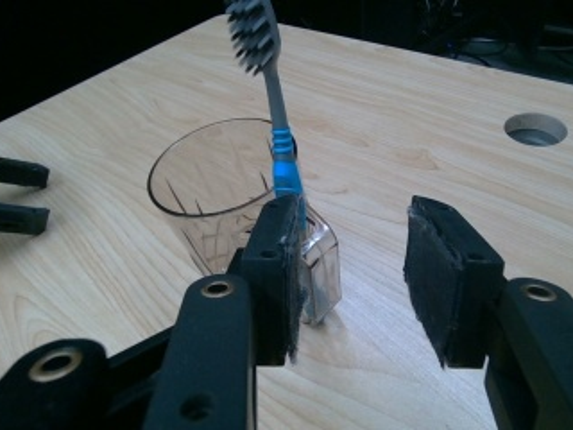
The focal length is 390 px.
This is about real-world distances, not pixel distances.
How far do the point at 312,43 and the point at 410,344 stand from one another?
43.5 cm

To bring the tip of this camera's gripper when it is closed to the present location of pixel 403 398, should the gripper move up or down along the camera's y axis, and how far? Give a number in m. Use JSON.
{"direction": "down", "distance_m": 0.089}

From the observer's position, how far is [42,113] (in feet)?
1.72

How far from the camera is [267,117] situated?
0.42 meters

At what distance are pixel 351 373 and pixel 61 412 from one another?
18.5 centimetres

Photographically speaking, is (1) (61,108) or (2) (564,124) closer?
(2) (564,124)

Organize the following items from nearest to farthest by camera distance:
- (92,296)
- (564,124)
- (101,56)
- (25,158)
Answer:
(92,296), (564,124), (25,158), (101,56)

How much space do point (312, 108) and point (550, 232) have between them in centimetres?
25.5

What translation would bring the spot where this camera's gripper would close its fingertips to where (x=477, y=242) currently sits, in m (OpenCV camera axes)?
(0.019, -0.001, -0.036)

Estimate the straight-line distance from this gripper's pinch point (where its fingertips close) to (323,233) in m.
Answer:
0.06

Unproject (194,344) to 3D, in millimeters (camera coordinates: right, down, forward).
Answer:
(-13, 19, 58)

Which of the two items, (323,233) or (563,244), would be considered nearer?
(323,233)

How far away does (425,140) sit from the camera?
1.112 feet

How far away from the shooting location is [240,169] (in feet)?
0.82

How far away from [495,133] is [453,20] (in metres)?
1.70

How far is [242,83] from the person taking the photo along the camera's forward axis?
480mm

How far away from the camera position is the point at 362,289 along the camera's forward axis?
0.814 ft

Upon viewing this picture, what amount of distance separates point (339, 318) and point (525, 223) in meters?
0.15

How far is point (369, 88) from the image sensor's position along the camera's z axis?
0.42 meters

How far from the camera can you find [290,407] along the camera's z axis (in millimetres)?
207

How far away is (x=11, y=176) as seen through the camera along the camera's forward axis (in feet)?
1.26

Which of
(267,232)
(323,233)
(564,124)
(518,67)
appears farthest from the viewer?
(518,67)

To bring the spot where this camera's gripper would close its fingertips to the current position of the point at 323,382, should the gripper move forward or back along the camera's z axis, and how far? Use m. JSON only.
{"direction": "forward", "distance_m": 0.102}

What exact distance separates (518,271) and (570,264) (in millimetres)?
33

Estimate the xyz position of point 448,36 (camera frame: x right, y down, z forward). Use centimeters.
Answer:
(72.0, -79.1, 165.8)

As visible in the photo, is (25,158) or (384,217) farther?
(25,158)

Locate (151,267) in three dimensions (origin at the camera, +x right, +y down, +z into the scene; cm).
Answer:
(-9.9, 3.9, 30.0)
